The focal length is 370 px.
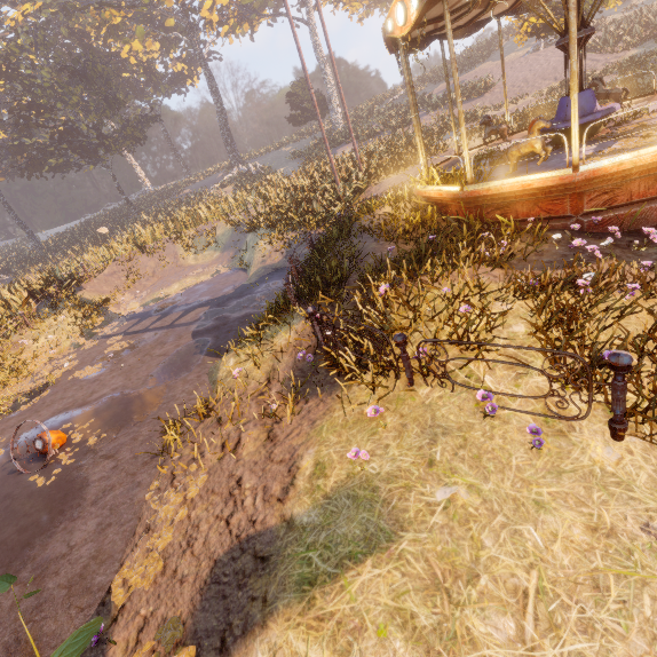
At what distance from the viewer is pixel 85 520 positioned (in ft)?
17.4

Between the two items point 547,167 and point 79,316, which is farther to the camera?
point 79,316

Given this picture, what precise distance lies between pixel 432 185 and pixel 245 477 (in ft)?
25.6

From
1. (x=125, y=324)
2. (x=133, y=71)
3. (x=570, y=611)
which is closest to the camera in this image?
(x=570, y=611)

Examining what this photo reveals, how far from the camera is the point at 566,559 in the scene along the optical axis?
8.93 feet

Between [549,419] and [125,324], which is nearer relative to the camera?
[549,419]

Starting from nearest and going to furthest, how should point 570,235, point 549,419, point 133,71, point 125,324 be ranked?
point 549,419 → point 570,235 → point 125,324 → point 133,71

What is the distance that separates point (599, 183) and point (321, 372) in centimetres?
594

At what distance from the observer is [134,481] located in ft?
18.8

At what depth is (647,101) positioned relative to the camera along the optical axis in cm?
1041

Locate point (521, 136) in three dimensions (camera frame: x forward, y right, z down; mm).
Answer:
(12270, 6303, -6303)

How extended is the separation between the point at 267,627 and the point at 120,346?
1124 centimetres

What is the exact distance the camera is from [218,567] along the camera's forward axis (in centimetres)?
384

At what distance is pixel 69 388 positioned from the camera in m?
10.1

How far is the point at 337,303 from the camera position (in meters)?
6.75

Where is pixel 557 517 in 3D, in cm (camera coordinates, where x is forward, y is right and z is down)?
(297, 181, 150)

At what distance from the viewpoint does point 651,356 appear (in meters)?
4.06

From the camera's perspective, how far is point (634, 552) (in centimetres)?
265

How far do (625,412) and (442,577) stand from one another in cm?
225

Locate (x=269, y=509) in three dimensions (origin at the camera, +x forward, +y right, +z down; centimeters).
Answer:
(418, -68, 208)

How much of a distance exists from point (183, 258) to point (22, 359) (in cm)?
923

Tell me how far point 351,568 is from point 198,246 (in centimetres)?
1955

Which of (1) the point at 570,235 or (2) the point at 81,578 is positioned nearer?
(2) the point at 81,578
